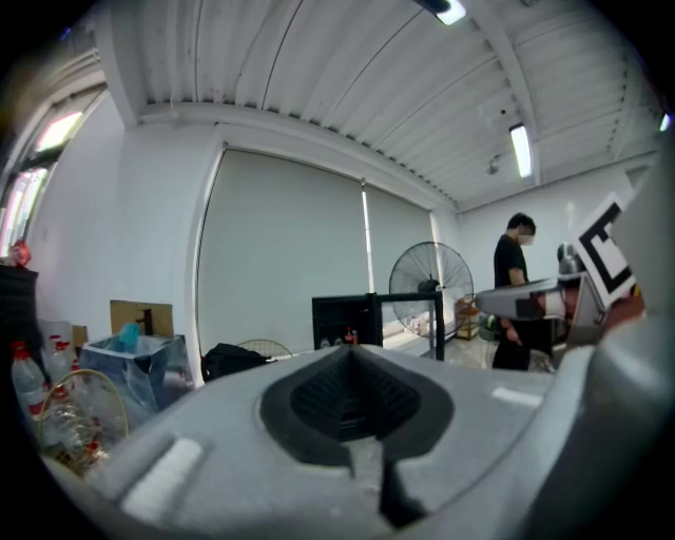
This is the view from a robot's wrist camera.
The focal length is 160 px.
Quick check: how far is the surface at [294, 310] from the surface at [394, 229]?
Options: 1.89 meters | 4.89 meters | 7.87 meters | 3.04 meters
1.89 meters
How far off is the fridge at [347, 315] from whoever took this picture?
Options: 2.07 meters | 3.97 meters | 1.08 meters
1.08 meters
How far away from the viewer does the surface at [216, 321] sit?
Options: 4.05 meters | 1.14 meters | 2.15 meters
1.14 meters
